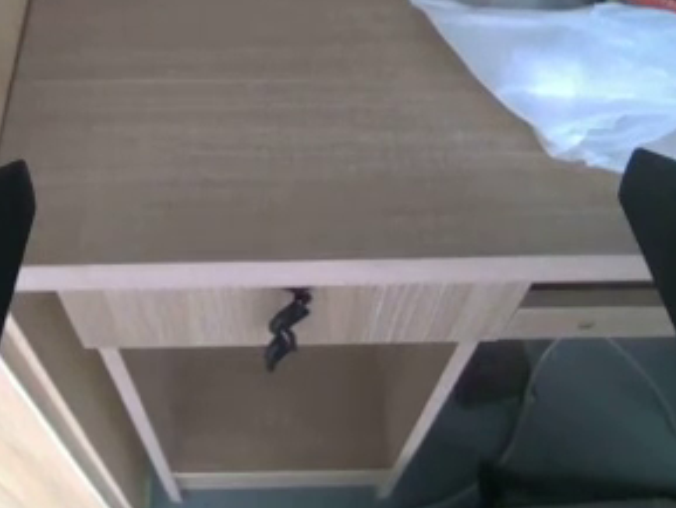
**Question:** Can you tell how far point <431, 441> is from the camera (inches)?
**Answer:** 43.4 inches.

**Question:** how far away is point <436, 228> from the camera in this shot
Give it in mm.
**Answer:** 431 millimetres.

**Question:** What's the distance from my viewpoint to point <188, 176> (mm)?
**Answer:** 433 millimetres.

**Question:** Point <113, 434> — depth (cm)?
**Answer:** 78.1 centimetres.

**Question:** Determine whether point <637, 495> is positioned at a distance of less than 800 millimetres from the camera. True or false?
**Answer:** False.

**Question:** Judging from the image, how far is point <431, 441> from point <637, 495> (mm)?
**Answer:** 271 millimetres.

